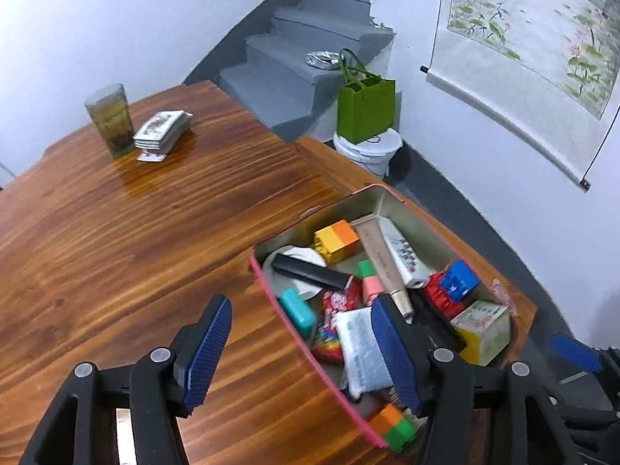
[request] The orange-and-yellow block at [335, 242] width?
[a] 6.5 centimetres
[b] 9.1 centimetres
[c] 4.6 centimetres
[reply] [c]
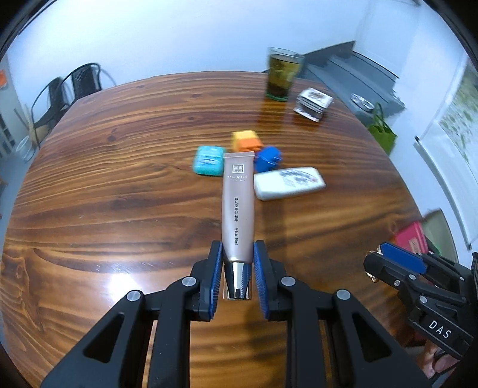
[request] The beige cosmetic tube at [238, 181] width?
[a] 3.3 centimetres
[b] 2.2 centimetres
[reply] [b]
